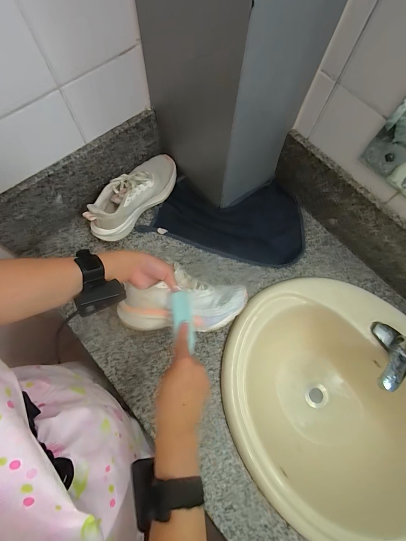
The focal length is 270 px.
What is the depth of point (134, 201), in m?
0.573
